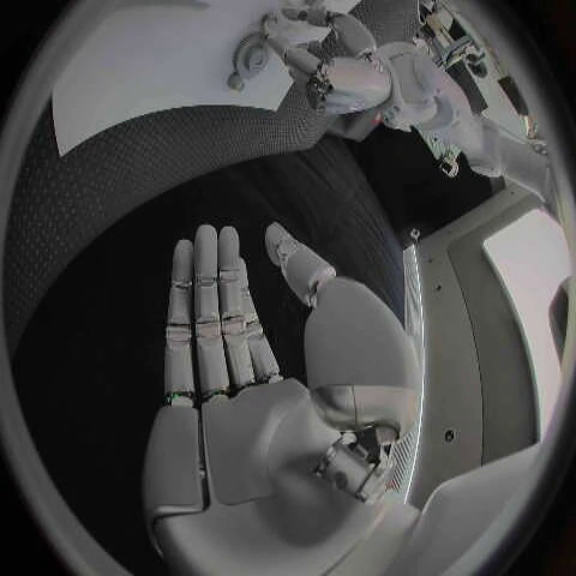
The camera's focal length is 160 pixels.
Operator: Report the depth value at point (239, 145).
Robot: ~32.0 cm
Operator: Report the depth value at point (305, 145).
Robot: ~64.4 cm
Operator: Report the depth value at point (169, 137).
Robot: ~16.2 cm
